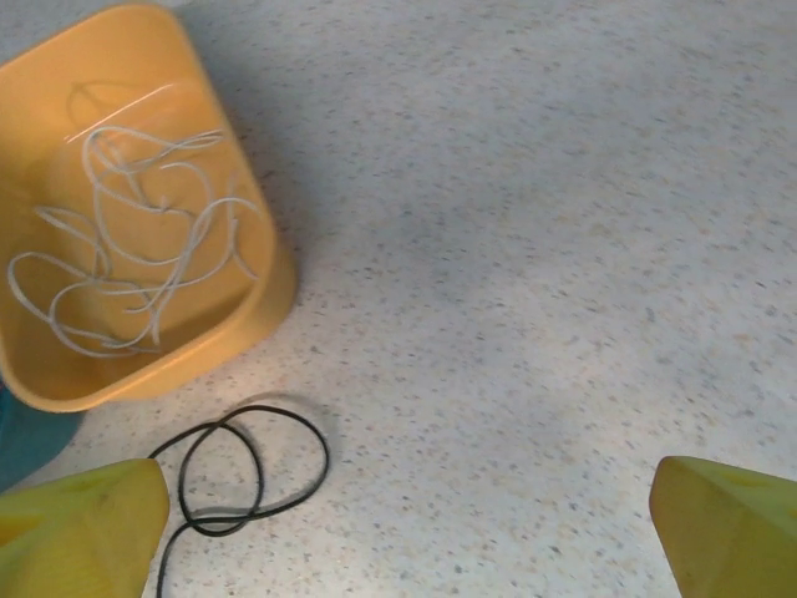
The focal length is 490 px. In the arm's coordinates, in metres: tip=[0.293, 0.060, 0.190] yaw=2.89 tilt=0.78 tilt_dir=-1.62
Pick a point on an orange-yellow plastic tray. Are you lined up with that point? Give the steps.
Orange-yellow plastic tray: pixel (126, 69)
Going straight down, the gripper lands at: (470, 464)
Error right in the picture ≈ -0.226 m
Error up in the picture ≈ 0.266 m
Picture right, in the arm's axes = (cos(yaw), sin(yaw)) = (cos(2.89), sin(2.89)) = (-0.969, 0.249)
Picture up, in the arm's axes = (-sin(yaw), cos(yaw)) = (-0.249, -0.969)
Move = error right · picture right + error up · picture up = -0.226 · (-0.969, 0.249) + 0.266 · (-0.249, -0.969) = (0.153, -0.314) m
Goal = tip + move = (0.293, 0.060) + (0.153, -0.314) = (0.446, -0.254) m
Length of the move = √(0.153² + (-0.314)²) = 0.349 m
Lined up (within 0.02 m)? 0.349 ≥ 0.02, so no
